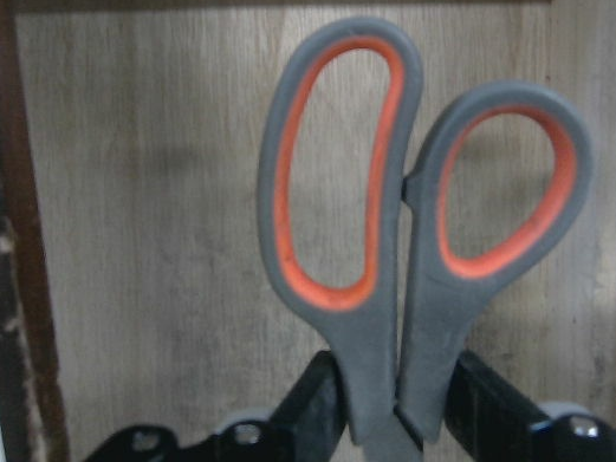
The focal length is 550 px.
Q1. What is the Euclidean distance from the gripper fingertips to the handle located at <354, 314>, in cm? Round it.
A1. 4

